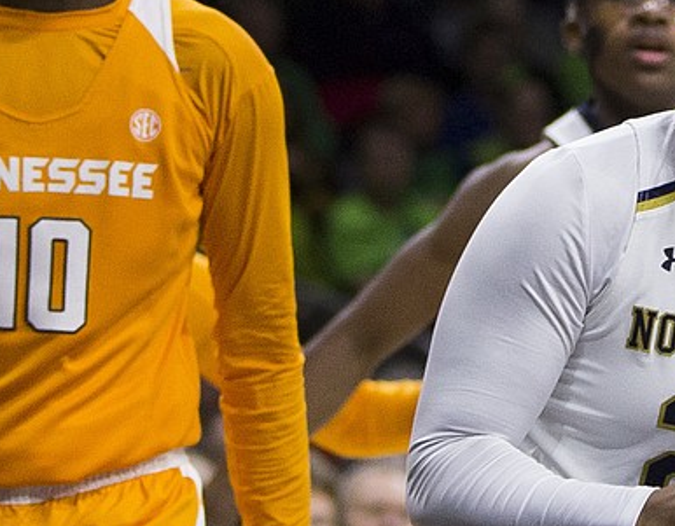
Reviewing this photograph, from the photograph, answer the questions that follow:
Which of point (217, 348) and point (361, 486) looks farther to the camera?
point (361, 486)

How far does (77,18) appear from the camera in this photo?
6618mm

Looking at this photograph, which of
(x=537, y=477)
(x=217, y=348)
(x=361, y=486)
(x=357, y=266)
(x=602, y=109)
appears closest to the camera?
(x=537, y=477)

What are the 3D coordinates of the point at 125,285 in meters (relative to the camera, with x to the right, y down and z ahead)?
(-0.31, 0.03, 6.51)

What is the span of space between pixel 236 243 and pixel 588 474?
893 millimetres

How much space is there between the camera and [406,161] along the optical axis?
55.8 ft

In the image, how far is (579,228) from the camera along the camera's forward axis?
5892 mm

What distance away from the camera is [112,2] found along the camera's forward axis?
6.71 metres

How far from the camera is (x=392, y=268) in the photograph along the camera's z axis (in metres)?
8.36

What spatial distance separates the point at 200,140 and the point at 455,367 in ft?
3.12

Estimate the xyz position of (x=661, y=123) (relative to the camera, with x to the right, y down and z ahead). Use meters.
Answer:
(0.47, -0.20, 6.34)

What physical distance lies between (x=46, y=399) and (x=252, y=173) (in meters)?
0.51

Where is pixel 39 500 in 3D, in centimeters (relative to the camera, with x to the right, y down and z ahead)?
(-44, 35, 648)

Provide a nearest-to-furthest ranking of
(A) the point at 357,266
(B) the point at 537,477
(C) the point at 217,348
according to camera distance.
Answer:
(B) the point at 537,477, (C) the point at 217,348, (A) the point at 357,266

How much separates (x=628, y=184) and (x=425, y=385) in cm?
41

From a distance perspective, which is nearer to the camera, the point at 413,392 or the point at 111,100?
the point at 111,100

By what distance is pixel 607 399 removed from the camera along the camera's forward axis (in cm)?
600

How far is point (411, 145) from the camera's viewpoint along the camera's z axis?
57.8 feet

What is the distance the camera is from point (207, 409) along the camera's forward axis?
37.8 ft

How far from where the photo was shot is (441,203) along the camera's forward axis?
17399mm

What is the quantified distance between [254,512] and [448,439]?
1030 mm

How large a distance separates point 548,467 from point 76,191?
0.88 meters

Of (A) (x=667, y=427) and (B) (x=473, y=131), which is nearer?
(A) (x=667, y=427)
